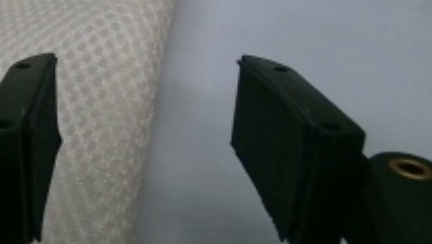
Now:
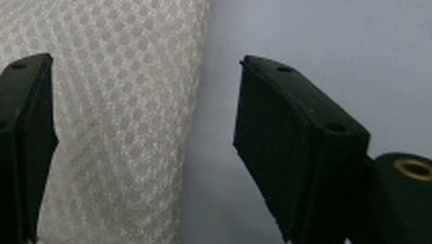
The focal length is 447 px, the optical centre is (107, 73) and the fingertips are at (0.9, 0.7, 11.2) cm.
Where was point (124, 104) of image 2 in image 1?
[79, 138]
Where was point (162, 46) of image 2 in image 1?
[116, 82]
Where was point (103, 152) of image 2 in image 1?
[60, 183]
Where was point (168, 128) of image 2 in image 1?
[121, 158]
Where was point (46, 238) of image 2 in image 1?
out of view
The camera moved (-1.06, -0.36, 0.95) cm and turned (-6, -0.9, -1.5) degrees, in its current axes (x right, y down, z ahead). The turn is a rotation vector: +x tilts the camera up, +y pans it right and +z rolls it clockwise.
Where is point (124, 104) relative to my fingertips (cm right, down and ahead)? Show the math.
Same point in image 1: (79, 138)
Lens distortion: small
Without the rotation = (79, 138) rotated by (6, 0.9, 1.5) degrees = (85, 90)
Parallax in x = 85 - 124 = -39 px
Pixels from centre = 85 - 107 = -22 px
Depth = (focal length · move right - pixels from centre · move ahead) / parallax = (447 · (-1.06) - (-22) · 0.95) / (-39) = (-473.82 - (-20.9)) / (-39) = -452.92 / (-39) = 11.6 cm
Right of the camera = (x - centre x) · depth / focal length = (124 - 107) · 11.6 / 447 = 0.4 cm
Down from the camera = (y - centre y) · depth / focal length = (104 - 73) · 11.6 / 447 = 0.8 cm
Offset = (right, down, depth) - fingertips = (0.4, 0.8, 11.6) - (0.9, 0.7, 11.2) = (-0.5, 0.1, 0.4) cm
Is that point where the fingertips would close? yes
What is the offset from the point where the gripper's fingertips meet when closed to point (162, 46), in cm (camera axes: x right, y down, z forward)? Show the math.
Same point in image 1: (116, 82)
Lens distortion: small
Without the rotation = (116, 82) rotated by (6, 0.9, 1.5) degrees = (123, 35)
Parallax in x = 123 - 162 = -39 px
Pixels from centre = 123 - 107 = 16 px
Depth = (focal length · move right - pixels from centre · move ahead) / parallax = (447 · (-1.06) - 16 · 0.95) / (-39) = (-473.82 - 15.2) / (-39) = -489.02 / (-39) = 12.5 cm
Right of the camera = (x - centre x) · depth / focal length = (162 - 107) · 12.5 / 447 = 1.5 cm
Down from the camera = (y - centre y) · depth / focal length = (46 - 73) · 12.5 / 447 = -0.8 cm
Offset = (right, down, depth) - fingertips = (1.5, -0.8, 12.5) - (0.9, 0.7, 11.2) = (0.6, -1.5, 1.3) cm
Is that point where the fingertips would close? no
